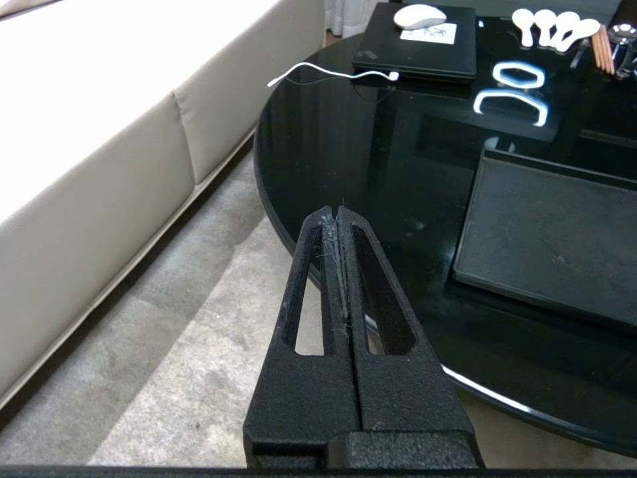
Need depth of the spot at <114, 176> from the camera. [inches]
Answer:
Around 29.7 inches
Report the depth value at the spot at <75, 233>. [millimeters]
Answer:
Around 701 millimeters
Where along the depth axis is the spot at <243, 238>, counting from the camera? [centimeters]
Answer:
Around 112.3 centimeters
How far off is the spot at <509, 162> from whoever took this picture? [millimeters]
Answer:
Around 609 millimeters
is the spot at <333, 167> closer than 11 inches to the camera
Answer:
No
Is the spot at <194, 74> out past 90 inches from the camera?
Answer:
No
